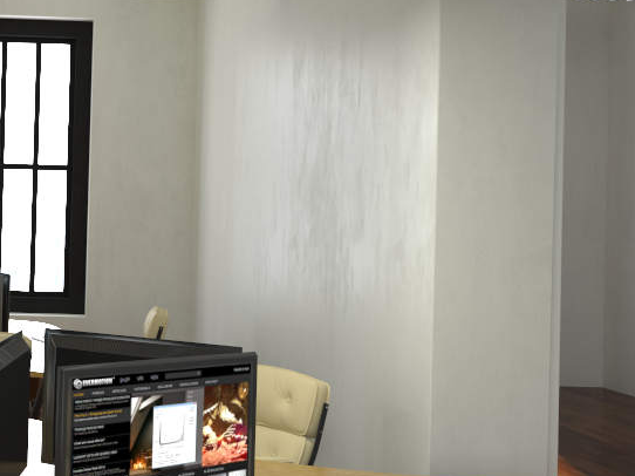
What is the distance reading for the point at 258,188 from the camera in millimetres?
8400

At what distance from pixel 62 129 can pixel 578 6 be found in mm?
9718

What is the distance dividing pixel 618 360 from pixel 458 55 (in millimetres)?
8332

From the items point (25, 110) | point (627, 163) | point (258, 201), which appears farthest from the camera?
point (25, 110)

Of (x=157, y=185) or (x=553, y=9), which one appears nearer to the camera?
(x=553, y=9)

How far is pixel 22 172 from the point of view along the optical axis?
18.5 meters

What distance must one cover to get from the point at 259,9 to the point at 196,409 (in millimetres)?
5799

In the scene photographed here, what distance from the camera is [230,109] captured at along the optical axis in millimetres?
9615

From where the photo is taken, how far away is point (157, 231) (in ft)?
37.6

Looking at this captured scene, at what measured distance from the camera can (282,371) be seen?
16.8 feet

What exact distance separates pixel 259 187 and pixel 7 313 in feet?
7.38

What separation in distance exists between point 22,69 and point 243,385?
1626 centimetres

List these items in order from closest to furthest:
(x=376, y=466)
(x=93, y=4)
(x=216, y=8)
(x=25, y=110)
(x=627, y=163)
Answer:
(x=376, y=466) < (x=216, y=8) < (x=93, y=4) < (x=627, y=163) < (x=25, y=110)

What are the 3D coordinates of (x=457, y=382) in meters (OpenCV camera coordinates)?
(0.60, 0.64, 4.96)

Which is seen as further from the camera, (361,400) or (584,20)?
(584,20)

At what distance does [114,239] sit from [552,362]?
278 inches

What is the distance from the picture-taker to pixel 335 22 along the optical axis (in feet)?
21.2

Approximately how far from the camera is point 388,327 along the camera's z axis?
5463 millimetres

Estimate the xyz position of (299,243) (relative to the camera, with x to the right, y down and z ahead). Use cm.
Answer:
(-13, 3, 715)

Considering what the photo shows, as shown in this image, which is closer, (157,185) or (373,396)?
(373,396)

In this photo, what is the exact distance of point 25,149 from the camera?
60.7 feet

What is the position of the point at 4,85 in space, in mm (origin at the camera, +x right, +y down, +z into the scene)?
(-3477, -1730, 11280)

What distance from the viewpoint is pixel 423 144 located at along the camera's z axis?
5.06 m
